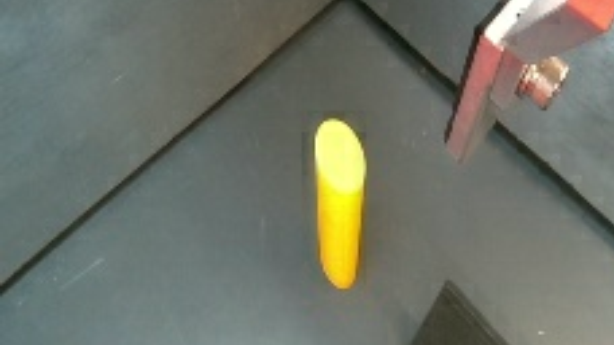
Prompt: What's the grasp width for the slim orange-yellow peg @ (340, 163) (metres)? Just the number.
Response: 0.023

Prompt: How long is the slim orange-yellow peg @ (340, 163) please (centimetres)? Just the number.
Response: 9.8

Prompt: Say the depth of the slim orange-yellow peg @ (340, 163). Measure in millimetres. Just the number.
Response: 211

